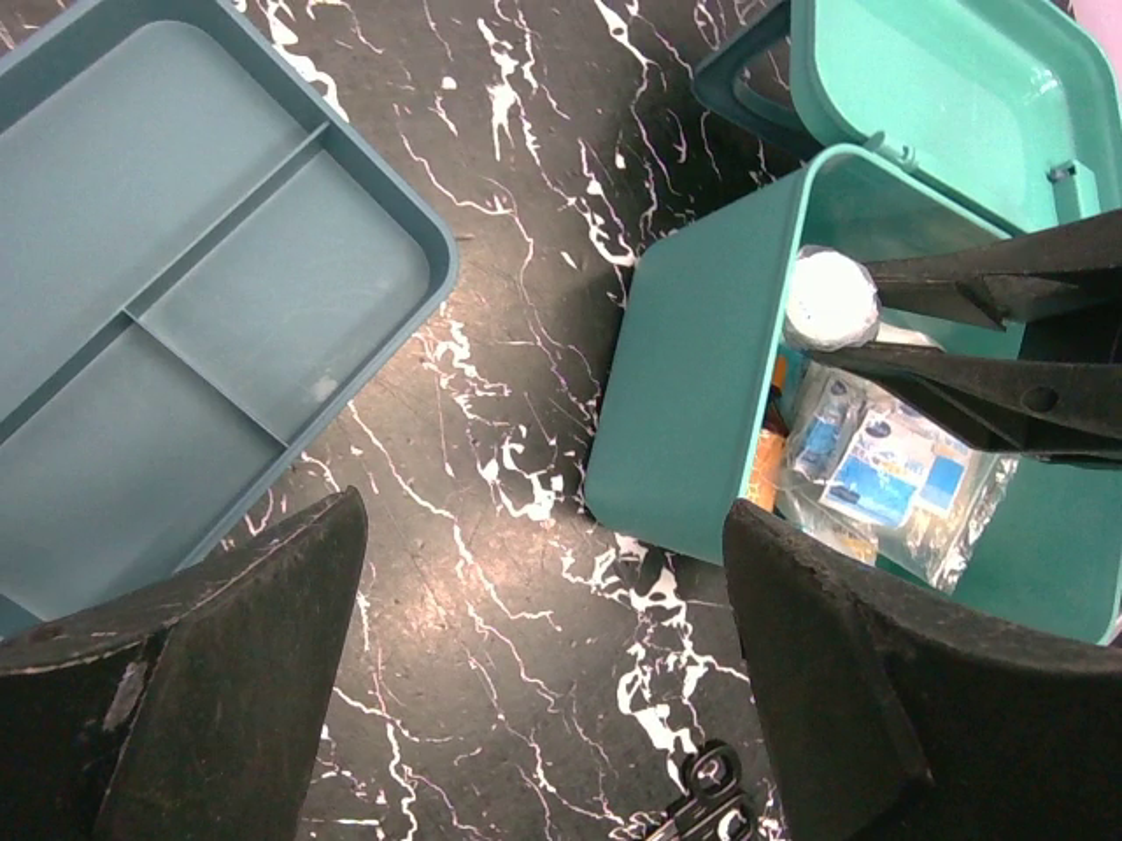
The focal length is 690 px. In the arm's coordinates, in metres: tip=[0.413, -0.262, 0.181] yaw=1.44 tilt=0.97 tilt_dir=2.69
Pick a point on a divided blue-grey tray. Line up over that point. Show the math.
Divided blue-grey tray: pixel (195, 298)
Going straight down, the gripper lands at: (387, 479)
Gap right in the image ≈ -0.076 m
Gap up in the image ≈ 0.071 m
Image right, in the arm's axes = (cos(yaw), sin(yaw)) = (cos(1.44), sin(1.44)) = (0.130, 0.991)
Image up, in the arm's axes = (-sin(yaw), cos(yaw)) = (-0.991, 0.130)
Move = gap right × image right + gap up × image up = -0.076 × (0.130, 0.991) + 0.071 × (-0.991, 0.130) = (-0.080, -0.066) m
New position = tip + move = (0.413, -0.262) + (-0.080, -0.066) = (0.333, -0.328) m
Distance to move = √((-0.080)² + (-0.066)²) = 0.104 m
Lined up before moving (within 0.02 m)? 0.104 ≥ 0.02, so no
